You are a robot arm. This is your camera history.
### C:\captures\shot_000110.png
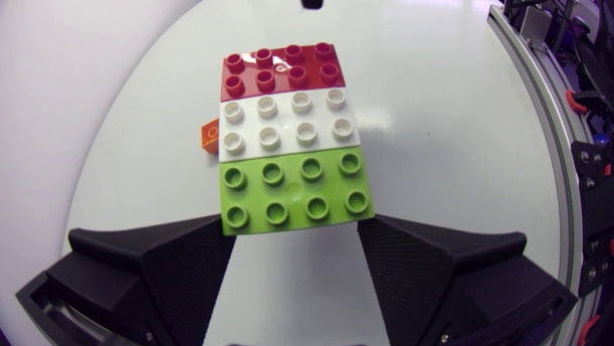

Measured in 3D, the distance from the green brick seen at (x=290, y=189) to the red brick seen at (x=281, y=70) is 64 millimetres.
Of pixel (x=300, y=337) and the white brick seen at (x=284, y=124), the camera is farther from pixel (x=300, y=337).
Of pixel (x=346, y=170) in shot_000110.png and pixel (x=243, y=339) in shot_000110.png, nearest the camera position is pixel (x=346, y=170) in shot_000110.png.
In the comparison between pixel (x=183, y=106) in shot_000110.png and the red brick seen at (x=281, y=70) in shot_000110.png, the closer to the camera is the red brick seen at (x=281, y=70) in shot_000110.png.
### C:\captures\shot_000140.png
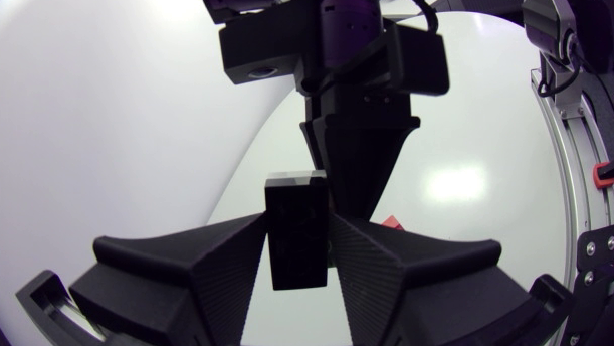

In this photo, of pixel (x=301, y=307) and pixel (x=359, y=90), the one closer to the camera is pixel (x=359, y=90).
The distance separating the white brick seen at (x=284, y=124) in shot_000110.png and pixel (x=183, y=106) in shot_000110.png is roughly 287 millimetres.
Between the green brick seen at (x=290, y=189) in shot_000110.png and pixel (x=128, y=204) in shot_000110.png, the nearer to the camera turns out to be the green brick seen at (x=290, y=189) in shot_000110.png.
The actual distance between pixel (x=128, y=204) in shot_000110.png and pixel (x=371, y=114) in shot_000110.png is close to 352 millimetres.
